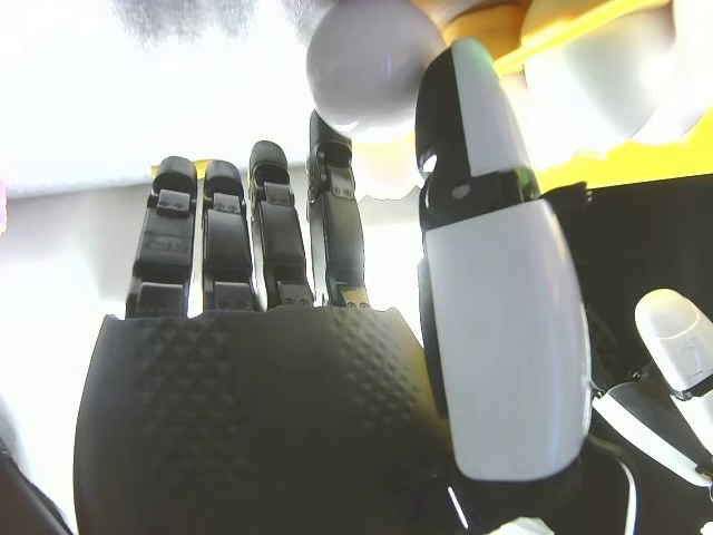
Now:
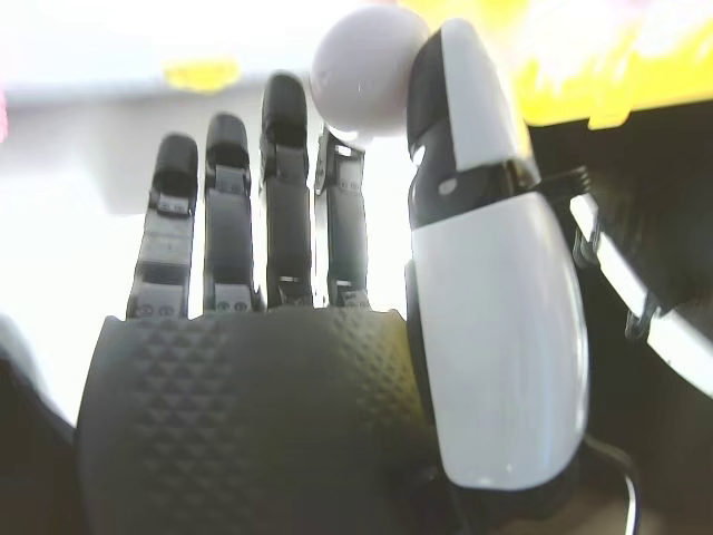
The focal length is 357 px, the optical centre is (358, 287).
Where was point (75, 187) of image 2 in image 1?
[67, 264]
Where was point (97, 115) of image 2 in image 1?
[92, 201]
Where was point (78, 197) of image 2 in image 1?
[70, 273]
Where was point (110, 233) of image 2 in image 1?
[98, 305]
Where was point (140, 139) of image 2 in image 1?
[131, 221]
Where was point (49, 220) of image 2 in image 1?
[41, 294]
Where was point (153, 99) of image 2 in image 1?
[143, 186]
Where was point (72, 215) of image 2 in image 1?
[63, 289]
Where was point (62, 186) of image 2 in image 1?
[56, 264]
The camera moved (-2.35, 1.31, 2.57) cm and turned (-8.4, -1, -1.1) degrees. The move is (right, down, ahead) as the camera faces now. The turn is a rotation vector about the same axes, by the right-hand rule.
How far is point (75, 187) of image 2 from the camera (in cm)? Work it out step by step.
In image 1: (67, 264)
Lens distortion: too large to triangulate
Depth ≈ 31.3 cm
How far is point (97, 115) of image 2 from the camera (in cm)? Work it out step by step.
In image 1: (92, 201)
Lens distortion: too large to triangulate
Depth ≈ 29.5 cm
